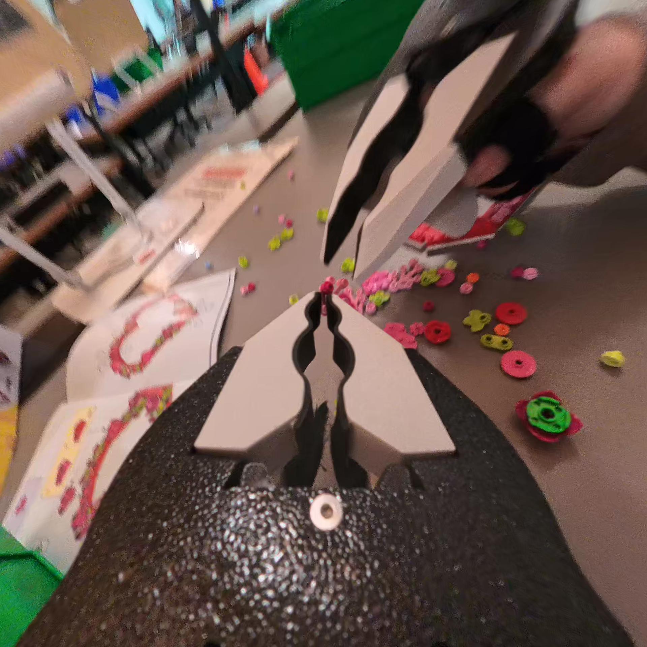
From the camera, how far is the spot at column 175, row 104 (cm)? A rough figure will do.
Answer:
About 146 cm from the camera.
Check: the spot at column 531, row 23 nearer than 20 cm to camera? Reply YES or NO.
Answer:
YES
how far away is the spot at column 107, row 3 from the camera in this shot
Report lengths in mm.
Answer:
Around 1204 mm.
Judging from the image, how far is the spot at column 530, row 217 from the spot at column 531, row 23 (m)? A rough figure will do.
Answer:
The distance is about 0.14 m.
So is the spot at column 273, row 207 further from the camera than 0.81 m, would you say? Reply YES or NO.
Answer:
NO
